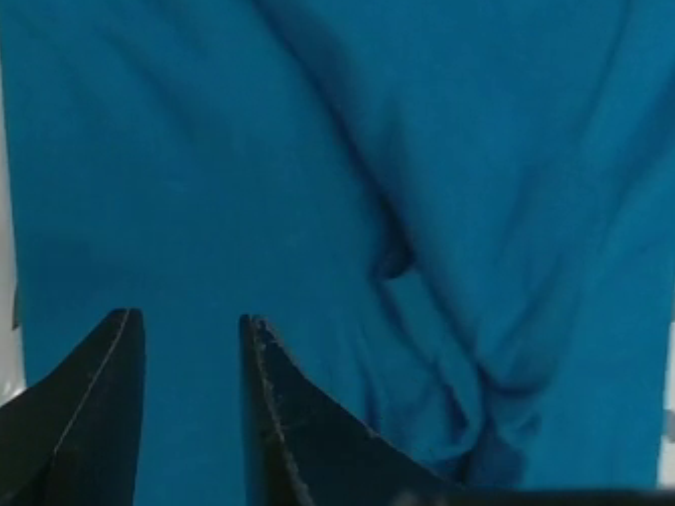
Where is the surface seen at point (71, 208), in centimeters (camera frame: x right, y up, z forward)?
(-6.7, 1.1, 19.1)

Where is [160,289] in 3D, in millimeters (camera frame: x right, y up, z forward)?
(-47, -10, 204)

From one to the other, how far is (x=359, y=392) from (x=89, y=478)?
142 mm

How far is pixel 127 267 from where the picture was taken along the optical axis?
0.200 m

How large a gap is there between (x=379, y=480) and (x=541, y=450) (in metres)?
0.190

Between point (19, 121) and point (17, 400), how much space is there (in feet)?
0.348

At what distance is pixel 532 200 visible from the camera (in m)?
0.245

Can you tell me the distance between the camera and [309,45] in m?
0.208

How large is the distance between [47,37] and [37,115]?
19mm

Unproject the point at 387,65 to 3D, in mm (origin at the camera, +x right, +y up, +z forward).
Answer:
(14, 52, 218)

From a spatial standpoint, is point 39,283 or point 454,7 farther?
point 454,7

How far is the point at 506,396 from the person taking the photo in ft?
0.770

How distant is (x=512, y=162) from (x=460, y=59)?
0.035 meters

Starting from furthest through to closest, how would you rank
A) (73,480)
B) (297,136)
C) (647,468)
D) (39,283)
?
(647,468), (297,136), (39,283), (73,480)

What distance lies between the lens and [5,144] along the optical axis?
182mm

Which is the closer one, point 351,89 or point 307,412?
point 307,412

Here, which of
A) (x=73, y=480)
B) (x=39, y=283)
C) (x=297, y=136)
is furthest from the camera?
(x=297, y=136)

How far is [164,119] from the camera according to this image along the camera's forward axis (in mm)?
197

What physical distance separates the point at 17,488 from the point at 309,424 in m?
0.035

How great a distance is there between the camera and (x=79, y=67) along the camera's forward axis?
0.185 metres

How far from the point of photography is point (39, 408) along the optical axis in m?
0.094

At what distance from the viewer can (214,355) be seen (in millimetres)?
214

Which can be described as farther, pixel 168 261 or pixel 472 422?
pixel 472 422
